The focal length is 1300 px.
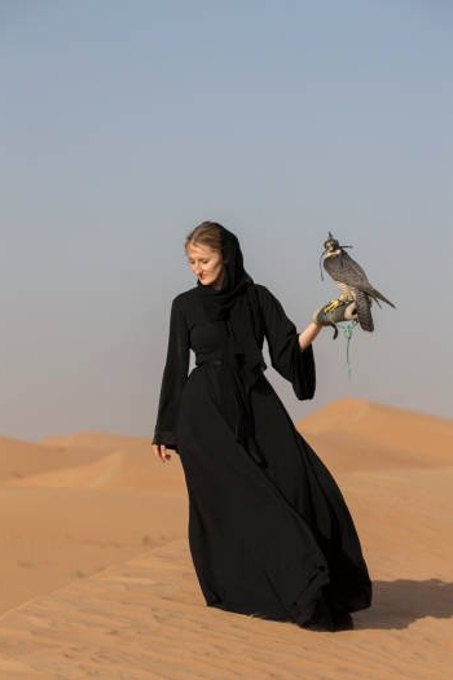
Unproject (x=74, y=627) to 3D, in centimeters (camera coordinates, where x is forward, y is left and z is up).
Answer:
(795, 93, -176)

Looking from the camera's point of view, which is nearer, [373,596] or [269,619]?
[269,619]

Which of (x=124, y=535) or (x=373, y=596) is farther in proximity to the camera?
(x=124, y=535)

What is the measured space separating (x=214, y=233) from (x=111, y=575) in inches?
130

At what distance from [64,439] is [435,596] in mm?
31148

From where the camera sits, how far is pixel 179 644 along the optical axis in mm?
7485

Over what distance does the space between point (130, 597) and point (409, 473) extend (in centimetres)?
1187

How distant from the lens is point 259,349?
806cm

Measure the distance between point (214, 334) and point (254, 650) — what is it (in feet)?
6.38

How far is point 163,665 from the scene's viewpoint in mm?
7016

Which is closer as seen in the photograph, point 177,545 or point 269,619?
point 269,619

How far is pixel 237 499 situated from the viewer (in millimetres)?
7849

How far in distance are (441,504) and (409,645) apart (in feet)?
27.5

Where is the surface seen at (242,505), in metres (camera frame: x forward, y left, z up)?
(7.84, -0.10, -1.00)

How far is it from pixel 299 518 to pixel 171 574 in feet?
8.55

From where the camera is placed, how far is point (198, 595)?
8989mm

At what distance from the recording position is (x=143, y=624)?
801cm

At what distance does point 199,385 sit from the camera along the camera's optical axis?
808 cm

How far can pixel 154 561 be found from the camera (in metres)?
10.8

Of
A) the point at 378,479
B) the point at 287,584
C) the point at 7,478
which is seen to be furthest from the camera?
the point at 7,478

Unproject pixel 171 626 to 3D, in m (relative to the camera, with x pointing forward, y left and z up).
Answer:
(7.94, 0.34, -1.75)

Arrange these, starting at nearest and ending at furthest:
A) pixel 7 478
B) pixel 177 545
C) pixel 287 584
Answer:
pixel 287 584 → pixel 177 545 → pixel 7 478

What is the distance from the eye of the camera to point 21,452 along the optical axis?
29.1 metres
